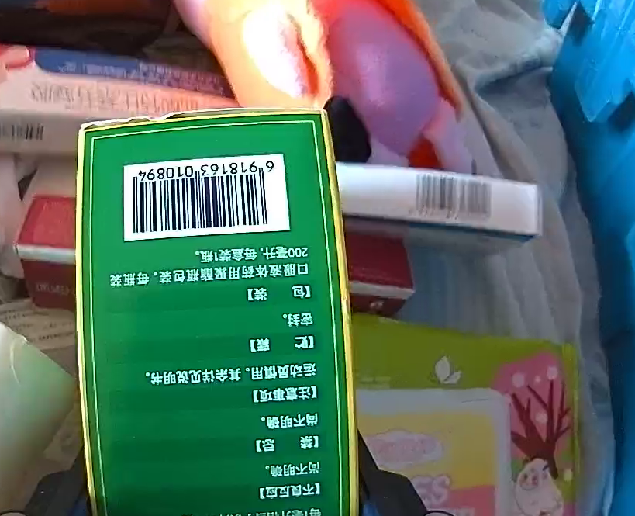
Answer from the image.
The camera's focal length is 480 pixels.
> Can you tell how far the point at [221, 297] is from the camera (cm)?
8.5
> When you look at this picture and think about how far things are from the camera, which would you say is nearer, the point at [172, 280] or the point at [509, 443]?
point at [172, 280]
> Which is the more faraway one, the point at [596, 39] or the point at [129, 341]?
point at [596, 39]
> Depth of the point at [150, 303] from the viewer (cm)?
8.3
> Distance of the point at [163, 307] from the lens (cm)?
8.4
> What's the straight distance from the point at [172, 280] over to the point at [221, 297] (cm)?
1.0
